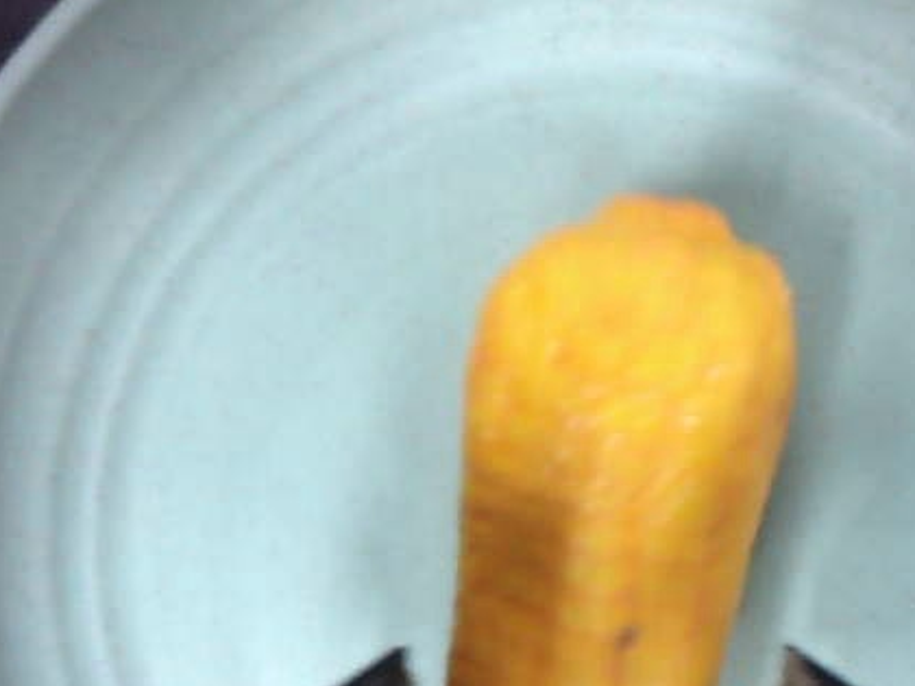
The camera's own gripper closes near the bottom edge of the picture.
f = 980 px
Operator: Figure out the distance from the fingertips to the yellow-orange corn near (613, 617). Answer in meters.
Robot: ~0.024 m
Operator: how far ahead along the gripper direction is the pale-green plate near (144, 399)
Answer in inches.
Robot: ~1.1 in
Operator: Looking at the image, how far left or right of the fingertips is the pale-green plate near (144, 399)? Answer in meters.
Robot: Left: 0.068 m
